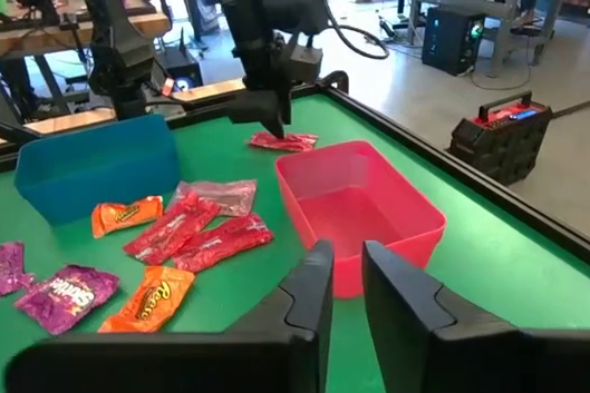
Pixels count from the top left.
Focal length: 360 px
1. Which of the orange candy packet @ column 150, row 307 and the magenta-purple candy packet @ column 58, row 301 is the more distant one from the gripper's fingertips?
the magenta-purple candy packet
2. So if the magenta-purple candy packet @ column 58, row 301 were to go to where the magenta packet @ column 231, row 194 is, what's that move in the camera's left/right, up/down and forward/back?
right: 13.6 cm, then up: 10.5 cm, then forward: 13.1 cm
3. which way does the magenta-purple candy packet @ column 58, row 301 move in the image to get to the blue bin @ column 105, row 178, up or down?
up
